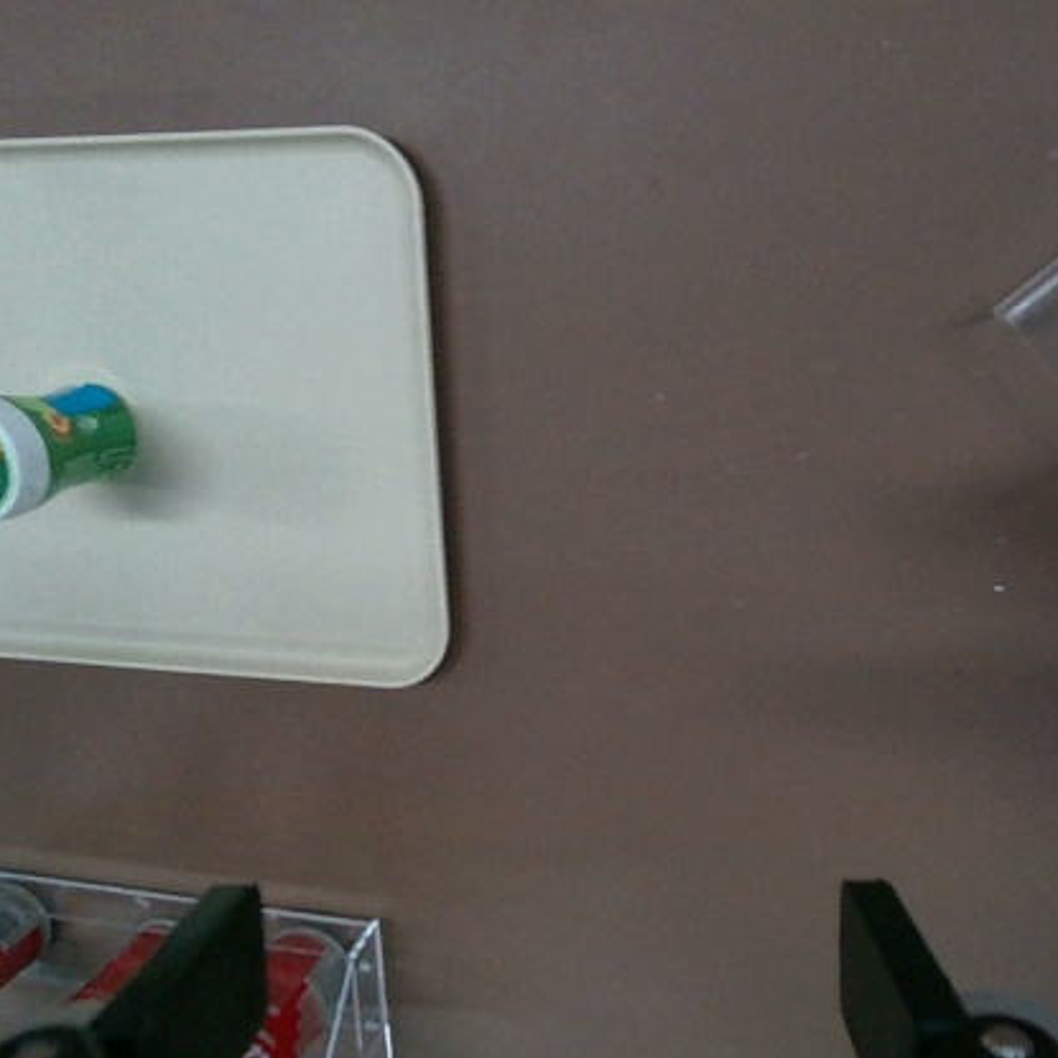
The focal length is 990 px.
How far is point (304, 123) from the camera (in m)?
0.44
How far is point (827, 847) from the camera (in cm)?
49.8
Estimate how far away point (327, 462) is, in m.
0.48
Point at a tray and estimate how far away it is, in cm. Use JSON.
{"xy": [276, 297], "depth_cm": 46.2}
